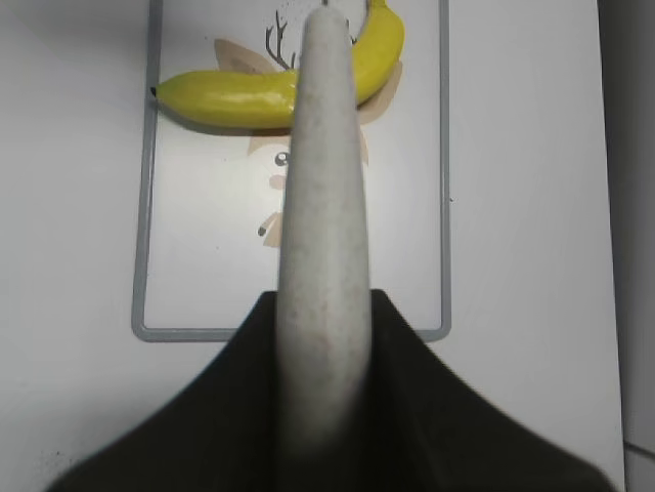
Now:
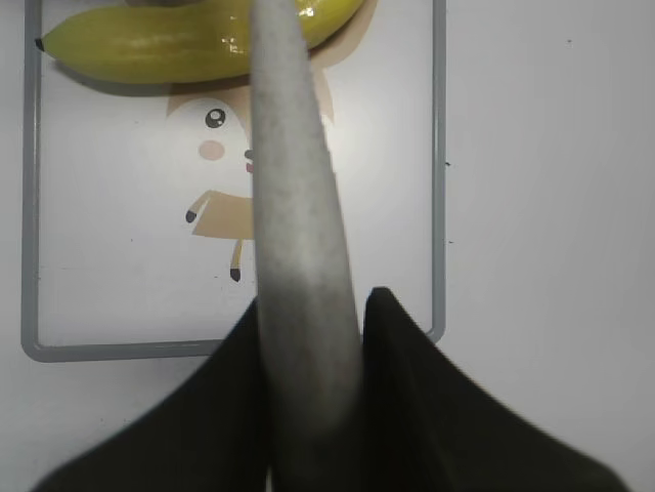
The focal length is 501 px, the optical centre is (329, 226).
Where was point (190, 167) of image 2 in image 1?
[263, 194]
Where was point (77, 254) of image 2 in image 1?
[175, 256]
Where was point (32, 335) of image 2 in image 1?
[140, 319]
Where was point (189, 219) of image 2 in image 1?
[261, 233]
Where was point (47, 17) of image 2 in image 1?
[162, 80]
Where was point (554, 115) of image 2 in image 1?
[530, 166]
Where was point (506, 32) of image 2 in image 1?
[495, 104]
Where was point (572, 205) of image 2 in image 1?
[545, 234]
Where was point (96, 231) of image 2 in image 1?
[191, 239]
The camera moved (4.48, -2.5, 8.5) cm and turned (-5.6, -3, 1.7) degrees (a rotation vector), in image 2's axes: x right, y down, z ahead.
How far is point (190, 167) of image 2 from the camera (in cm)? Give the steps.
Match in image 1: (263, 194)
Lens distortion: small
Without the rotation = (263, 194) rotated by (5.6, 3, -1.7) degrees = (287, 146)
Parallax in x = 287 − 190 = 97 px
Pixels from centre = 287 − 329 = -42 px
Depth = (focal length × move right − pixels from centre × move ahead) ÷ parallax = (501 × 4.48 − (-42) × 8.5) ÷ 97 = (2244.48 − (-357)) ÷ 97 = 2601.48 ÷ 97 = 26.8 cm
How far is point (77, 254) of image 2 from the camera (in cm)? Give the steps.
Match in image 1: (175, 256)
Lens distortion: small
Without the rotation = (175, 256) rotated by (5.6, 3, -1.7) degrees = (204, 211)
Parallax in x = 204 − 77 = 127 px
Pixels from centre = 204 − 329 = -125 px
Depth = (focal length × move right − pixels from centre × move ahead) ÷ parallax = (501 × 4.48 − (-125) × 8.5) ÷ 127 = (2244.48 − (-1062.5)) ÷ 127 = 3306.98 ÷ 127 = 26.0 cm
